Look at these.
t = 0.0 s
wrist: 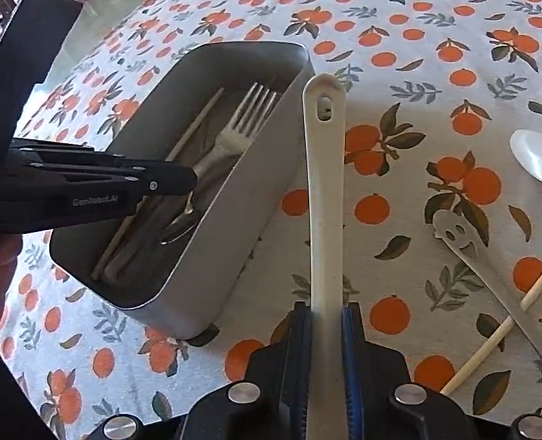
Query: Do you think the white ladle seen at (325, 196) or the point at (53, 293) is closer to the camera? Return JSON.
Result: {"estimate": "white ladle seen at (325, 196)"}
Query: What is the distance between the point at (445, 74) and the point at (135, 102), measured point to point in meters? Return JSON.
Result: {"estimate_m": 0.309}
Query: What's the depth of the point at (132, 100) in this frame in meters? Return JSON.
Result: {"estimate_m": 0.406}
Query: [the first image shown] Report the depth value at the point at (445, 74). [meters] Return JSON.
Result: {"estimate_m": 0.273}
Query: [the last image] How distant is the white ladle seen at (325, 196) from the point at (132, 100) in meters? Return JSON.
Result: {"estimate_m": 0.346}
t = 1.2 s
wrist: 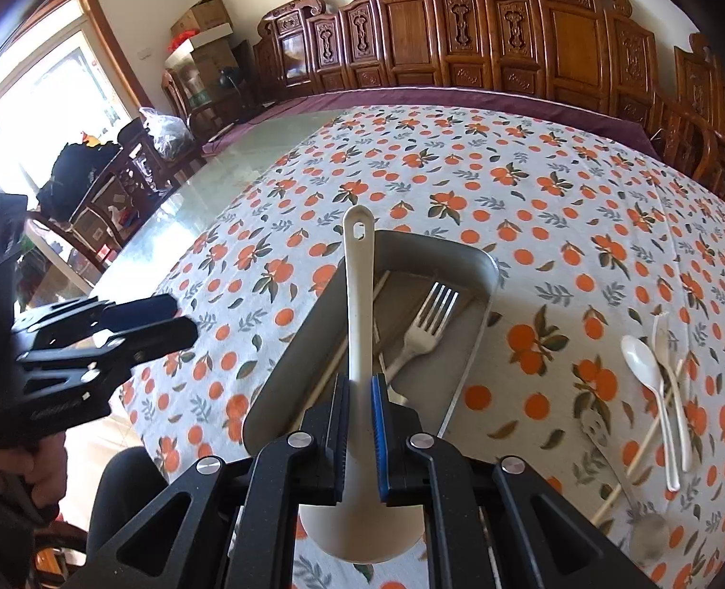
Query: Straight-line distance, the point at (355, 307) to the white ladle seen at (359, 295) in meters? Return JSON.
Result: {"estimate_m": 0.006}
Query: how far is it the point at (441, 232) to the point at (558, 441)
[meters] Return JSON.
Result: {"estimate_m": 0.235}
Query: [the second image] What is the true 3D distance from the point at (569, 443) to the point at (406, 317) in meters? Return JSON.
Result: {"estimate_m": 0.176}
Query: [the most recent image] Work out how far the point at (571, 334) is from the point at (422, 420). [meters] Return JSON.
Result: {"estimate_m": 0.147}
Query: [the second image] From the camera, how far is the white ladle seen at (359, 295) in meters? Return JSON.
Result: {"estimate_m": 0.131}
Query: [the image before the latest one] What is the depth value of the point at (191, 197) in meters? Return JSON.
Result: {"estimate_m": 0.288}
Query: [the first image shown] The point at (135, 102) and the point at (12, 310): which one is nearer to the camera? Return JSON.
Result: {"estimate": "point at (12, 310)"}
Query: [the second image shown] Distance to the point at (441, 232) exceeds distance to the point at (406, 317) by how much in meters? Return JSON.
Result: {"estimate_m": 0.052}
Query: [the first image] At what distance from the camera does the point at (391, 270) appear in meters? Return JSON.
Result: {"estimate_m": 0.209}
